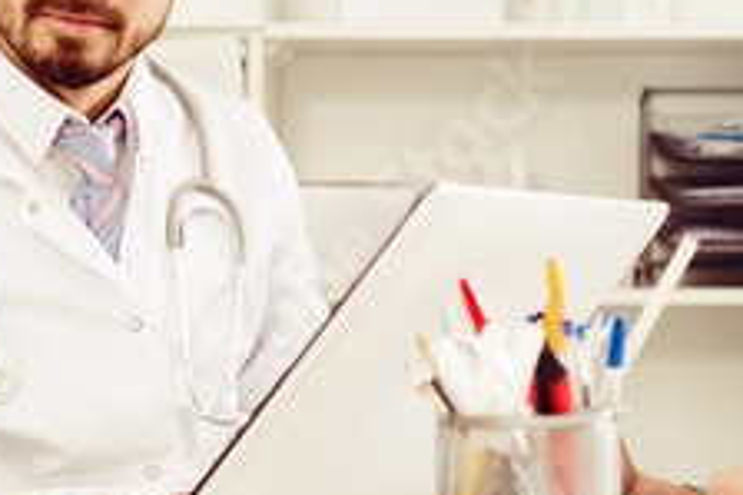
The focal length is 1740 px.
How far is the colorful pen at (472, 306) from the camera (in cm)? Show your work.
Edge pixels: (460, 278), (483, 331)
True size across the view ≈ 2.8 cm
Size in pixels = √((483 - 460)² + (331 - 278)²) = 58 px
Depth = focal length · true size / size in pixels = 1740 · 2.8 / 58 = 84.0 cm
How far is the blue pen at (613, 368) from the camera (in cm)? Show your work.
Edge pixels: (619, 315), (609, 407)
True size across the view ≈ 4.4 cm
Size in pixels = √((619 - 609)² + (407 - 315)²) = 93 px
Depth = focal length · true size / size in pixels = 1740 · 4.4 / 93 = 82.3 cm
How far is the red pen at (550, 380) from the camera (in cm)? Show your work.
Edge pixels: (545, 344), (544, 415)
True size across the view ≈ 3.3 cm
Size in pixels = √((545 - 544)² + (415 - 344)²) = 71 px
Depth = focal length · true size / size in pixels = 1740 · 3.3 / 71 = 80.9 cm
